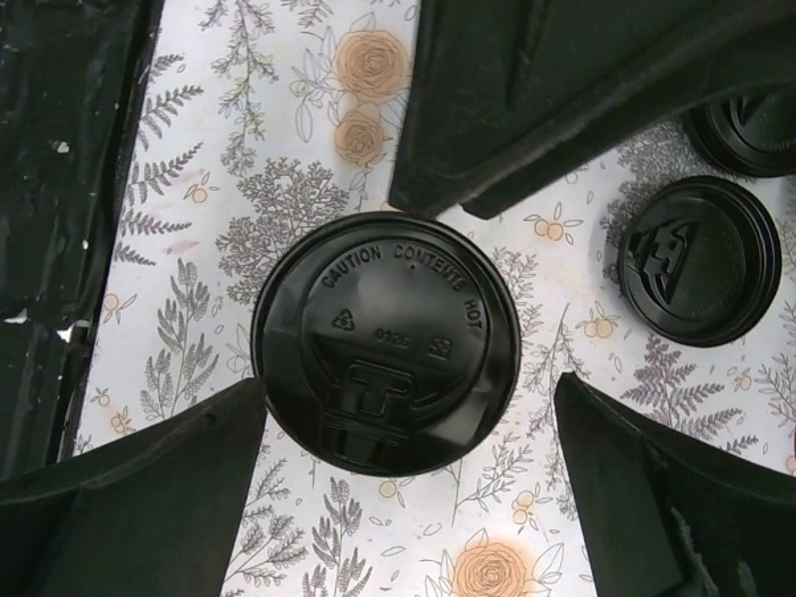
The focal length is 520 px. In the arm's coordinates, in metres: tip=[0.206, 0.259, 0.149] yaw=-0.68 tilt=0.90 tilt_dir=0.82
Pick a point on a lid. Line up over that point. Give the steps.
Lid: pixel (386, 342)
Spot straight below the gripper: (406, 385)
Offset right in the picture: about -0.007 m
Offset up in the picture: about 0.014 m
Picture right, in the arm's axes = (cos(yaw), sin(yaw)) = (cos(-0.68), sin(-0.68)) = (0.778, -0.629)
Picture up, in the arm's axes = (-sin(yaw), cos(yaw)) = (0.629, 0.778)
Move = offset right * picture right + offset up * picture up = -0.007 * (0.778, -0.629) + 0.014 * (0.629, 0.778) = (0.003, 0.015) m
Goal = tip + move = (0.206, 0.259) + (0.003, 0.015) = (0.209, 0.274) m
Distance to move = sqrt(0.003^2 + 0.015^2) = 0.015 m
Already lined up (within 0.02 m)? 0.015 < 0.02, so yes
